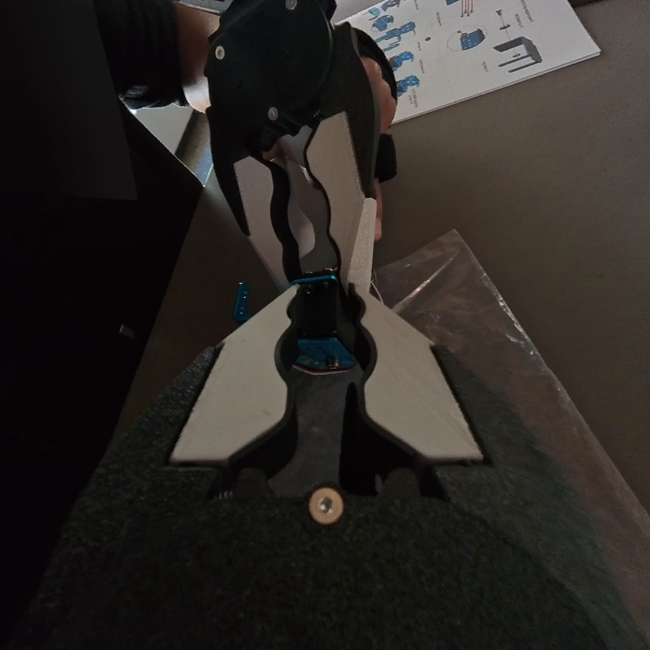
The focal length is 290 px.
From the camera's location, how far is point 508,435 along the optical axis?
0.07 metres

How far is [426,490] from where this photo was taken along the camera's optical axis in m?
0.07

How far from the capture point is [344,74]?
131 millimetres

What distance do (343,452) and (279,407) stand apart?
11.3 centimetres

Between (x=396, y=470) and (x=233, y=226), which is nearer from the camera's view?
(x=396, y=470)

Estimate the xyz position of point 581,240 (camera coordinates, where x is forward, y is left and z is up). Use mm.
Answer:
(169, -150, 50)

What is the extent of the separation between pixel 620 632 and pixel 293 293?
11.2 cm

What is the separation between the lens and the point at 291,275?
0.17 m

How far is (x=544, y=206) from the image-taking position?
184mm

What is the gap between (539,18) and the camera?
0.791 feet

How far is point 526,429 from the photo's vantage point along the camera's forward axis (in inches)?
2.70

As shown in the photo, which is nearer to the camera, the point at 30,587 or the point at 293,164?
the point at 30,587

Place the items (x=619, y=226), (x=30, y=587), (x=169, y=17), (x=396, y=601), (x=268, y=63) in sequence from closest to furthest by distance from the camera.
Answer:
(x=396, y=601) → (x=268, y=63) → (x=619, y=226) → (x=30, y=587) → (x=169, y=17)

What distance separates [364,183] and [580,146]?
0.17 m

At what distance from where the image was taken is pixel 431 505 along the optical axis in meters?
0.05

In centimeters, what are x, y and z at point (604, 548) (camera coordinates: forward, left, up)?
(12.3, -11.5, -9.2)

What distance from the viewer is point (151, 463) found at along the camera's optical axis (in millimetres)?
63

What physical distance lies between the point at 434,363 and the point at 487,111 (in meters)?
0.25

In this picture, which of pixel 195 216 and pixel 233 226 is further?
pixel 195 216

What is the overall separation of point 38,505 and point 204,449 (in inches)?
8.79

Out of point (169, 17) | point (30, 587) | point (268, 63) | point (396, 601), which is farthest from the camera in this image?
point (169, 17)

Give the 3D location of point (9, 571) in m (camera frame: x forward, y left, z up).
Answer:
(0.185, 0.190, -0.148)

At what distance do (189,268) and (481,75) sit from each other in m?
0.31
